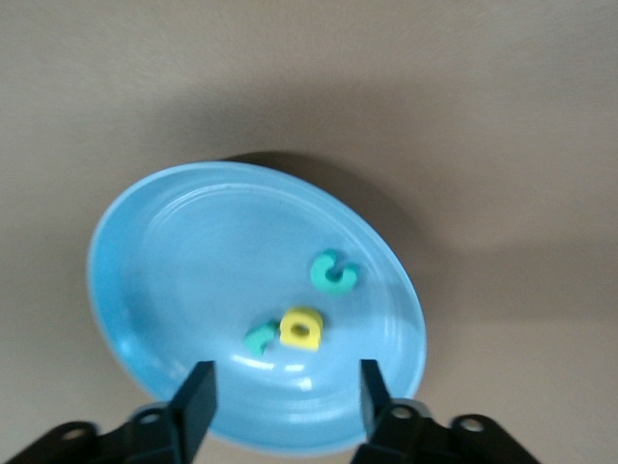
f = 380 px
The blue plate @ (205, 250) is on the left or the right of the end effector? Left.
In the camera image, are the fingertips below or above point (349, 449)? Above.
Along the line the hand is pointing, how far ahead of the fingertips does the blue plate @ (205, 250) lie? Around 5.8 cm.
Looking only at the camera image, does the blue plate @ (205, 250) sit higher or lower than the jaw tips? Higher.
